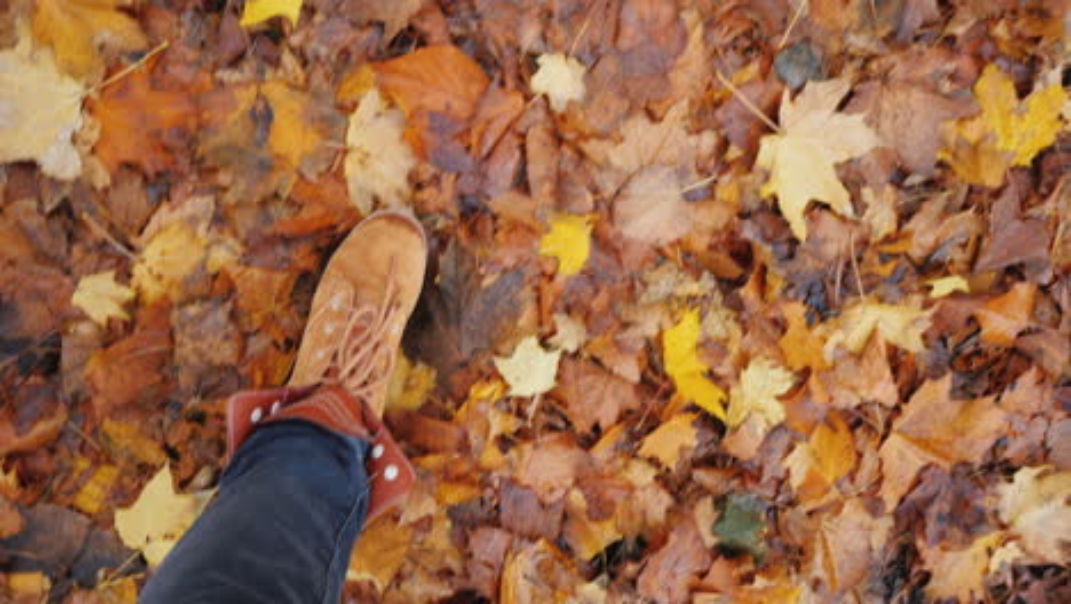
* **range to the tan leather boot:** 83.4 cm.
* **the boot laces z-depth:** 83.8 cm.
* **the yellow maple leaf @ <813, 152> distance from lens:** 80.8 cm.
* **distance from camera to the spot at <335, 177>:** 81.0 cm.
